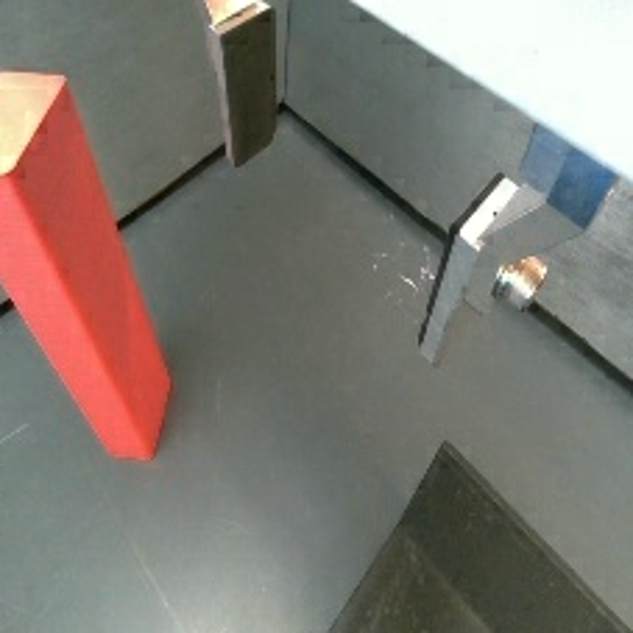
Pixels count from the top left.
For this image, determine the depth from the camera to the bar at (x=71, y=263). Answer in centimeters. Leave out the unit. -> 15.3
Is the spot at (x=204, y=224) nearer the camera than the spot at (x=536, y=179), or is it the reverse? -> spot at (x=536, y=179)
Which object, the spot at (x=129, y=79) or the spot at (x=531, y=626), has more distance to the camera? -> spot at (x=129, y=79)
